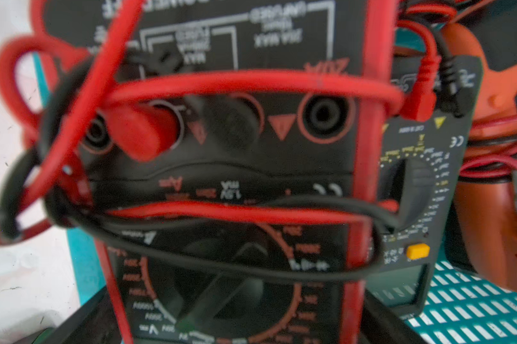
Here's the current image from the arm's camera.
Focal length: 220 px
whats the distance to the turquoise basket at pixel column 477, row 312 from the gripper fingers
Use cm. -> around 20.6 centimetres
